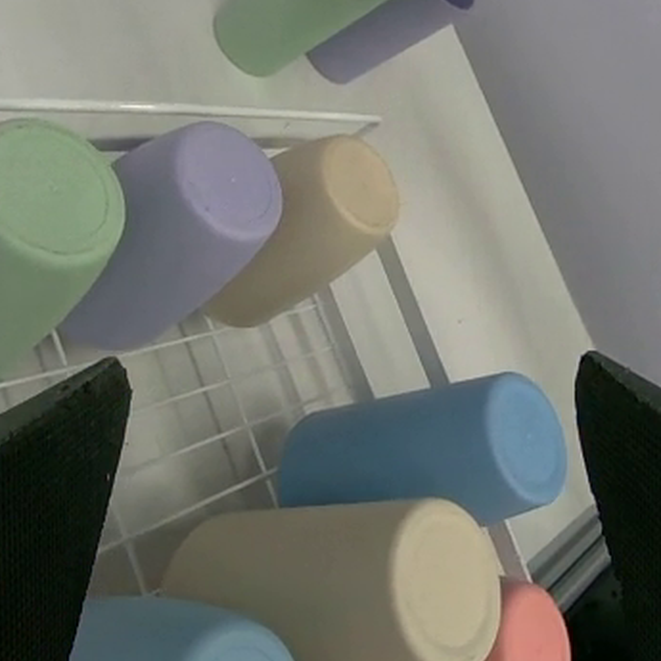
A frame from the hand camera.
Operator: To avoid a collision with the blue cup located at column 478, row 445, should the gripper sidestep left or right?
A. right B. left
Robot: B
Operator: To avoid a collision with the purple cup located at column 200, row 186, should the gripper sidestep left or right?
A. right B. left
Robot: A
Operator: To get to the purple cup located at column 200, row 186 in this view, which way must the beige cup located at column 378, row 594 slide, left or right?
A. right B. left
Robot: B
Operator: In this photo, would you say the purple cup located at column 200, row 186 is down or up from the blue cup located at column 478, row 445?
A. down B. up
Robot: B
Operator: From the beige cup located at column 378, row 594, is the blue cup located at column 478, row 445 down or up in the frame?
A. up B. down
Robot: A
